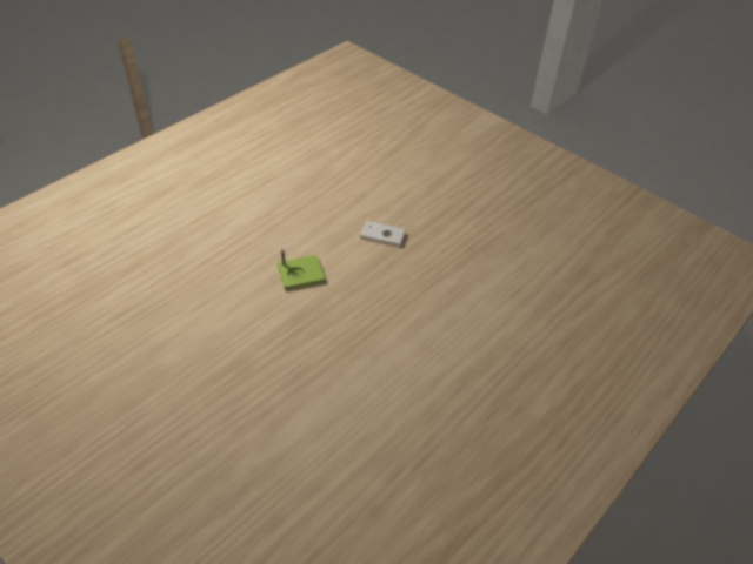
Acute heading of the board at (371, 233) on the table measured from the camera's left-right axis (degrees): 16 degrees
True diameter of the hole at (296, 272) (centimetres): 3.0 centimetres
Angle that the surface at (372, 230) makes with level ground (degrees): 2 degrees
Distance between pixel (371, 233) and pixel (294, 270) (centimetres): 15.8 centimetres
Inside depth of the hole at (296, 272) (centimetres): 0.6 centimetres
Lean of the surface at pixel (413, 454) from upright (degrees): 90 degrees
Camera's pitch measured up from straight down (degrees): 43 degrees
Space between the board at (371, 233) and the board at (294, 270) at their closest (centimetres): 9.0 centimetres
